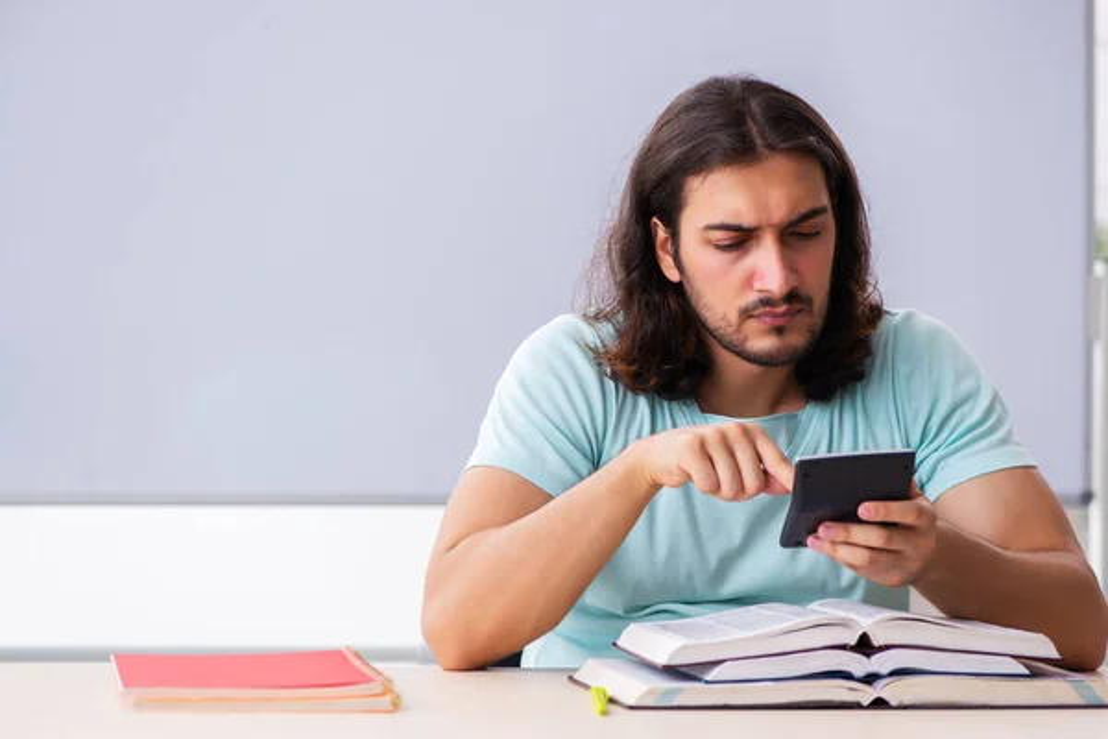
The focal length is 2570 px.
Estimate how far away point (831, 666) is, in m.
2.077
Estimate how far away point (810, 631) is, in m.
2.092
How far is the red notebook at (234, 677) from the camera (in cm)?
208.4
